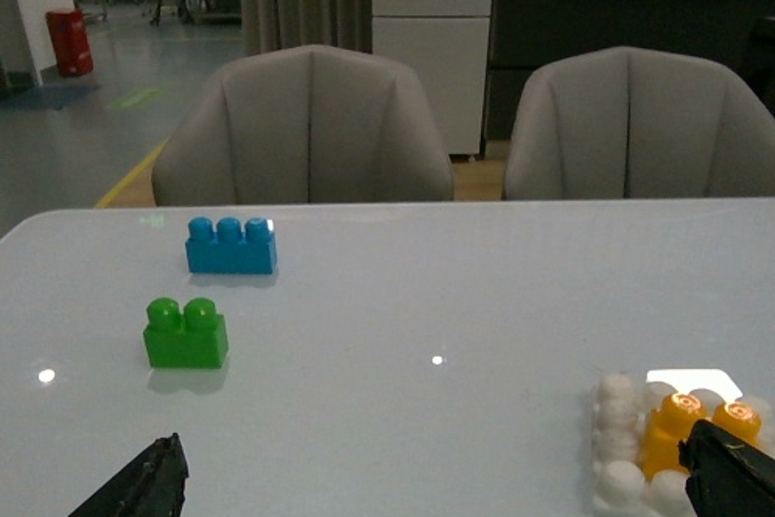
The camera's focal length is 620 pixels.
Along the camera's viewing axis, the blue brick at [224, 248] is 687 mm out.
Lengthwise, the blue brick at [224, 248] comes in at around 99 mm.
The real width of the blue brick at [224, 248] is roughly 62 mm.
